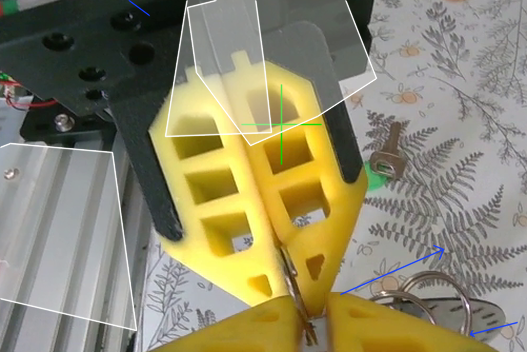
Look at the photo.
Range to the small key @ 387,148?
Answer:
Estimated at 11.8 in.
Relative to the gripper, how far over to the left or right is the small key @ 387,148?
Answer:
About 2.3 in right.
